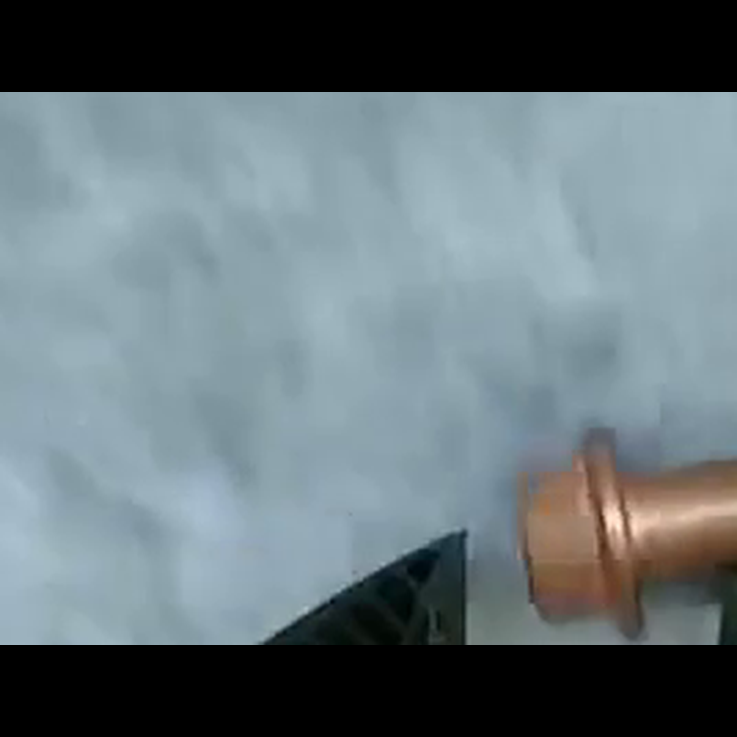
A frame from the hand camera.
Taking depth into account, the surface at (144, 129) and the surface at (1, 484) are 4 centimeters apart.
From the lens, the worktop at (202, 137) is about 11 centimeters away.
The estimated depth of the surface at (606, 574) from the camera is 11 centimeters.
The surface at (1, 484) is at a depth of 13 centimeters.
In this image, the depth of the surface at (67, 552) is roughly 13 centimeters.
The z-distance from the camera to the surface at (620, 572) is 11 centimeters.
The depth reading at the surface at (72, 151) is 11 centimeters.
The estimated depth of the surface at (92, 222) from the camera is 11 centimeters.
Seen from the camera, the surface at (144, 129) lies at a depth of 11 centimeters.
